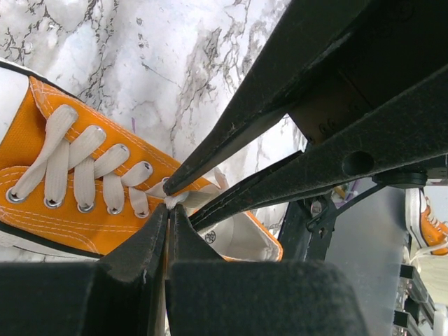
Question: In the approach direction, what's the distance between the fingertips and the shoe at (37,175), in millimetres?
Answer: Roughly 9 mm.

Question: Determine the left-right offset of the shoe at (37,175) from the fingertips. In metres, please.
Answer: Left: 0.063 m.

